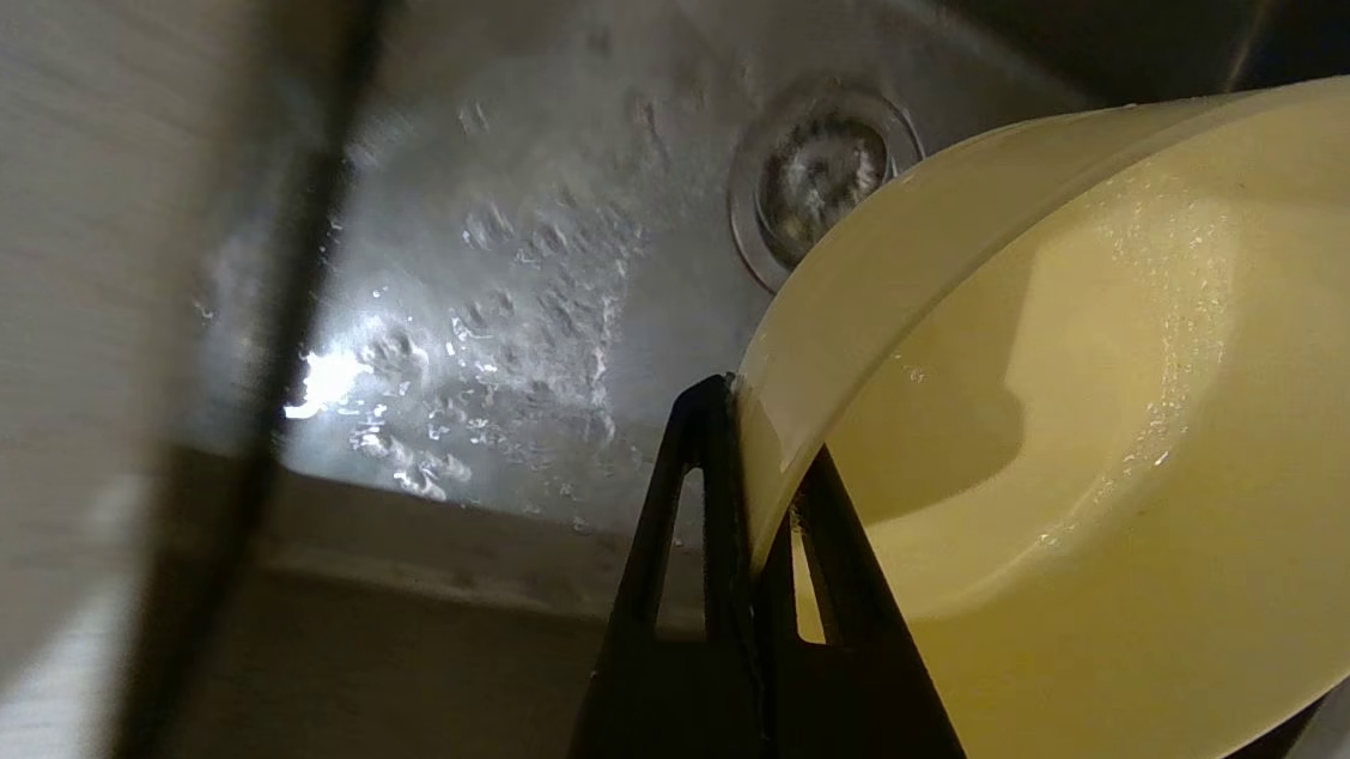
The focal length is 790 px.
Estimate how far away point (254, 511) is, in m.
0.381
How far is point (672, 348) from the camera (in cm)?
43.4
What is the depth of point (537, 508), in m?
0.440
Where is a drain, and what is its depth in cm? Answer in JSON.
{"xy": [829, 145], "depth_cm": 41.8}
